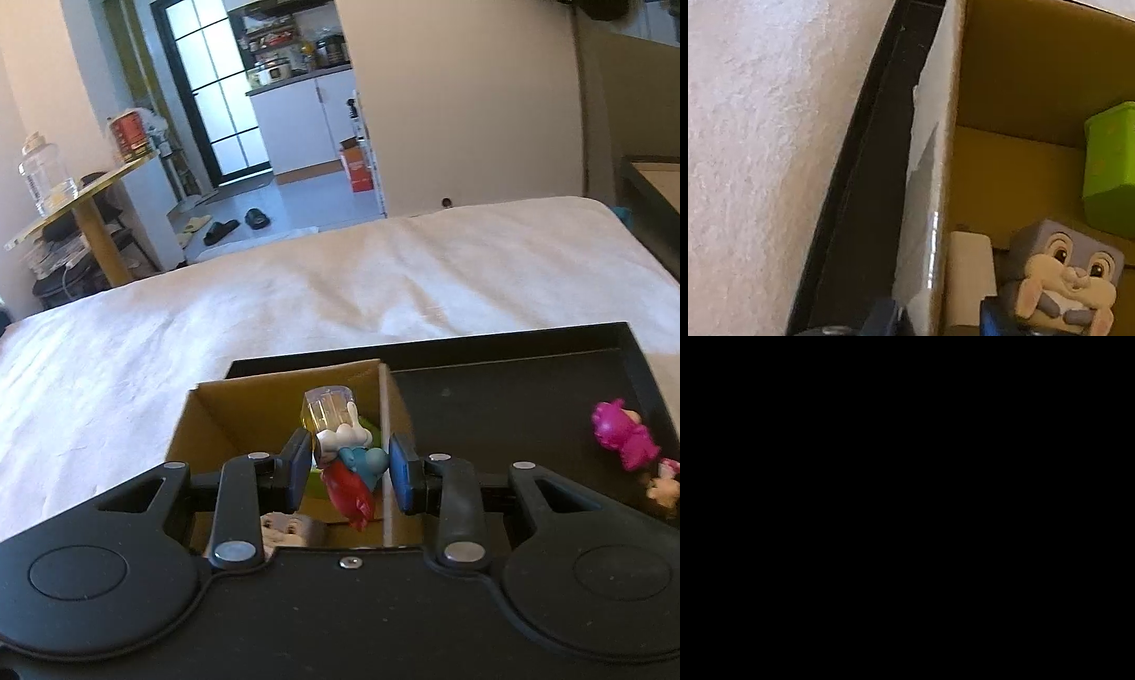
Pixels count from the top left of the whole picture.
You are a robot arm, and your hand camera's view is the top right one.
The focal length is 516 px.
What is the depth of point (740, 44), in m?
0.28
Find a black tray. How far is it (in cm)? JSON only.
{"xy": [843, 168], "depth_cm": 22.9}
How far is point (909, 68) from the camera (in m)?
0.28
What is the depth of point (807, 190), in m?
0.24
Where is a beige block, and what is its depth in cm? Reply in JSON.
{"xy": [970, 277], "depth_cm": 18.9}
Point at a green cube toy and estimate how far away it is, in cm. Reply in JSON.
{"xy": [1132, 168], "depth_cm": 21.6}
